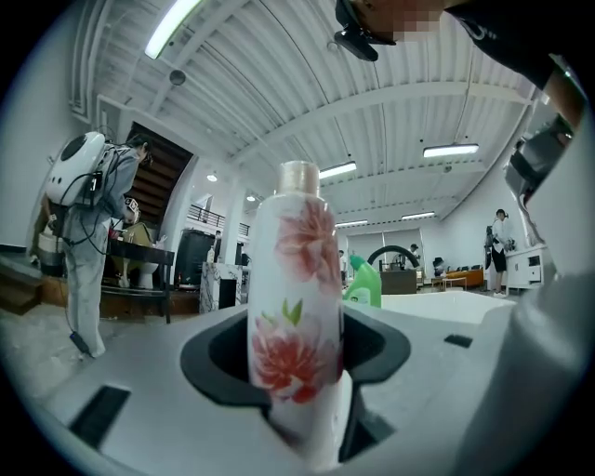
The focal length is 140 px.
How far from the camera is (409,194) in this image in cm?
343.9

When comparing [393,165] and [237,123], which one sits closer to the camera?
[237,123]

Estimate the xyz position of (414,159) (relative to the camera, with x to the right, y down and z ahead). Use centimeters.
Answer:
(240.7, -157.1, 218.0)

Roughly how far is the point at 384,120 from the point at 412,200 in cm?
327.9

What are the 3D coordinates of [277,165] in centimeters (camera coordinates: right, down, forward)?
(-41.6, -150.0, 277.8)

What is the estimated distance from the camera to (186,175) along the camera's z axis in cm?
218.6

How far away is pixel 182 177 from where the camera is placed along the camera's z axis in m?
2.321

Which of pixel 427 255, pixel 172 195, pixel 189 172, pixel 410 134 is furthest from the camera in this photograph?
pixel 427 255

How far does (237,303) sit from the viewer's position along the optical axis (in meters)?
1.863

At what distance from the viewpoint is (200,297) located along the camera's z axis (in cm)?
176.7

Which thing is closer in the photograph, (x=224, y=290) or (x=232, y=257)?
(x=224, y=290)

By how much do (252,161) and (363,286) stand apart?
307.1 centimetres

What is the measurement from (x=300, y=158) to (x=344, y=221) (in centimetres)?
299.6

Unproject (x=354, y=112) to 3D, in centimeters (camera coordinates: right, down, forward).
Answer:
(82.4, -176.3, 154.8)

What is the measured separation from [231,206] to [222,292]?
1.589 m

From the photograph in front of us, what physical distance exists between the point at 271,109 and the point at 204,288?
2.751 m

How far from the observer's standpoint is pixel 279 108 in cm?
156.2

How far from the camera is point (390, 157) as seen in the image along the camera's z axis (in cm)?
227.5

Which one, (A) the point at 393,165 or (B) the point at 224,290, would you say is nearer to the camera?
(B) the point at 224,290

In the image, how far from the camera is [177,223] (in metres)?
1.813

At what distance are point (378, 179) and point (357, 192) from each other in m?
0.805

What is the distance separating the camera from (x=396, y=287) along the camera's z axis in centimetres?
147.8

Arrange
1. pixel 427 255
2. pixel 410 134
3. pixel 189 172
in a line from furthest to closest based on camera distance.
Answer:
pixel 427 255, pixel 189 172, pixel 410 134
